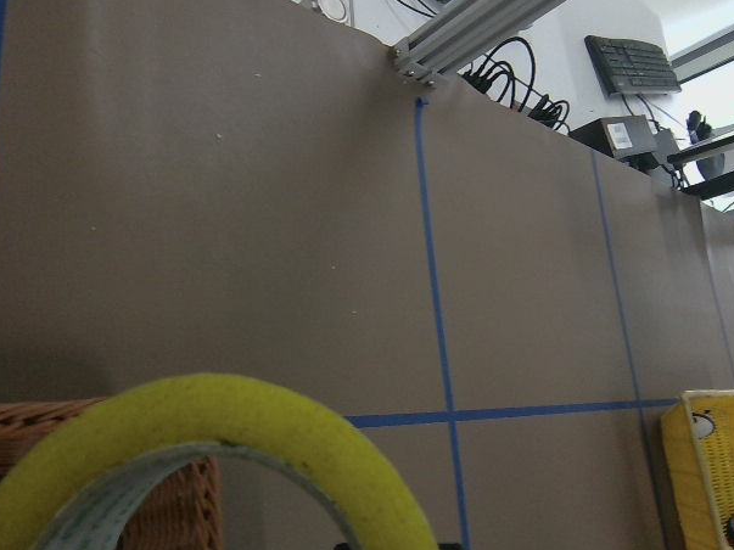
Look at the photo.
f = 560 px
Tell me the distance between the camera and pixel (668,325). (Unit: centimetres) A rough figure will do. Answer in a sentence.
That's 92 centimeters.
Tell me the distance between the camera and pixel (667,213). (Unit: centimetres) A rough figure will do. Answer in a sentence.
That's 103 centimeters.
Tell me the distance between the camera and pixel (330,324). (Unit: centimetres) A rough figure will do. Answer in a sentence.
That's 49 centimeters.
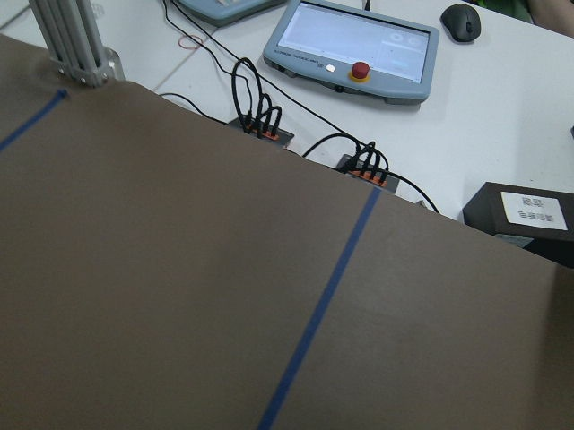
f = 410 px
Tell me the distance between the camera and pixel (520,82). (Unit: centimetres) A rough figure will do. Answer in a sentence.
That's 80 centimeters.
Tell me the distance between the camera and pixel (338,58). (Unit: centimetres) A rough figure will do. Answer in a sentence.
That's 72 centimeters.
Tell me the distance between the camera and pixel (534,75). (Unit: centimetres) A rough figure will do. Answer in a sentence.
That's 82 centimeters.
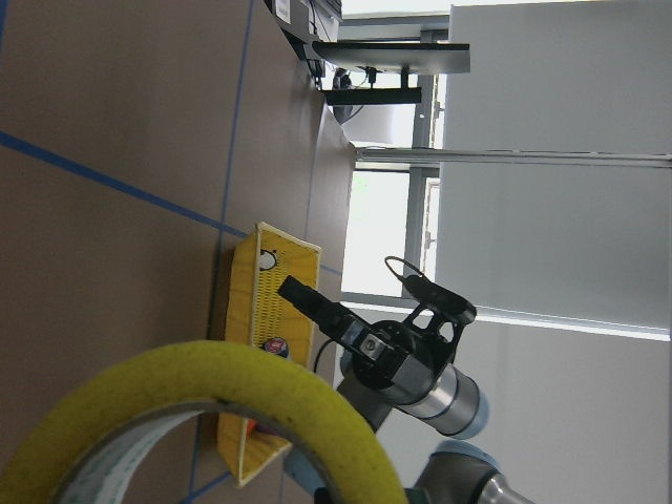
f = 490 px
Tell me the distance between the camera and pixel (34,384). (Unit: centimetres) A rough figure will do. Answer in a sentence.
That's 44 centimeters.
Tell me the distance between the camera and pixel (183,174). (Unit: centimetres) A rough figure will do. Answer in a sentence.
That's 64 centimeters.
Tell me the distance between the camera and pixel (21,173). (Unit: centimetres) A rough figure will do. Answer in a sentence.
That's 41 centimeters.
